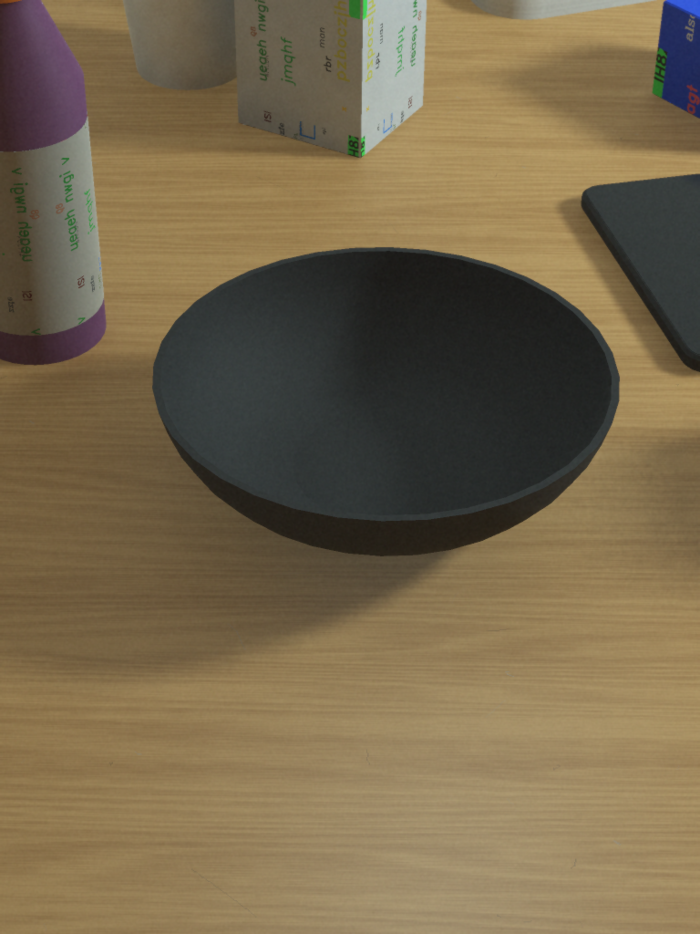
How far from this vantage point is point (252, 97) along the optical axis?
35.76 inches

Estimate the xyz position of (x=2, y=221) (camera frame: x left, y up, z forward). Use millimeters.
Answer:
(137, 97, 713)

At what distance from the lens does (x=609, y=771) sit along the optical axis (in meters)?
0.583

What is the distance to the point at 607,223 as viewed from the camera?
0.834 metres

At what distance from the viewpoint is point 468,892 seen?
54.5cm

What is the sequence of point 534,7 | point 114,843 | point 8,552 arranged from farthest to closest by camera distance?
point 534,7 → point 8,552 → point 114,843

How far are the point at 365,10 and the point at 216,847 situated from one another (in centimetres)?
44.3

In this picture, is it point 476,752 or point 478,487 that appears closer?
point 476,752

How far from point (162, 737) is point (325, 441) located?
16.2 centimetres

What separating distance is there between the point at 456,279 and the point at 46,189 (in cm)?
16.7

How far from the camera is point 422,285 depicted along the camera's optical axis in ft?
2.424

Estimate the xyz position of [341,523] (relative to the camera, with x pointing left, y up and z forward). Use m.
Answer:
(0.003, -0.019, 0.607)

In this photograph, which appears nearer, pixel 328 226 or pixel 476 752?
pixel 476 752

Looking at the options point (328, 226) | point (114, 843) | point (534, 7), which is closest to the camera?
point (114, 843)

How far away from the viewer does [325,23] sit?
0.861 meters

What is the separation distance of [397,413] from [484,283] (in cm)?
6.3

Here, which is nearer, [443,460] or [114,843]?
[114,843]

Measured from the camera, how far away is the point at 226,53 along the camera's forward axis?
0.945m

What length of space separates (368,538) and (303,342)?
0.146m

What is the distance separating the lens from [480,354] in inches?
28.78

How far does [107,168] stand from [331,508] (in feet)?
0.938

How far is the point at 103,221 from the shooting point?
2.779 ft

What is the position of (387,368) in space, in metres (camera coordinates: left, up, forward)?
(-0.015, 0.040, 0.738)
